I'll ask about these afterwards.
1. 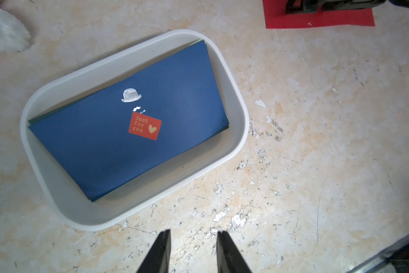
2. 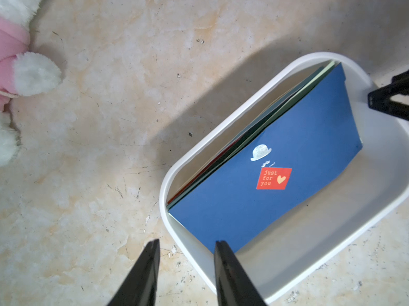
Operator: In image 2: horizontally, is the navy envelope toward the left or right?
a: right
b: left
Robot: a
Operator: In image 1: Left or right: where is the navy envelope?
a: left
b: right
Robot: a
